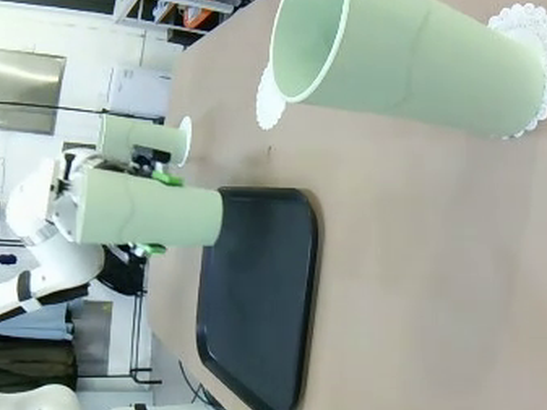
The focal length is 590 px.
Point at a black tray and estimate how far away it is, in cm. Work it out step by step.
Location: (260, 264)
Opposite edges: (245, 401), (267, 188)
Size in pixels = √((267 − 245)² + (401 − 188)²) = 214 px
Physical size ≈ 26.2 cm
Distance = focal length × physical size ÷ size in pixels = 590 × 26.2 ÷ 214 = 72.2 cm
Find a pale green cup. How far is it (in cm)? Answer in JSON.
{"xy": [362, 42], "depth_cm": 26.9}
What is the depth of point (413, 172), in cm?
46.5
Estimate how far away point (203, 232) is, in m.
0.688
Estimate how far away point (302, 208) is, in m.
0.615
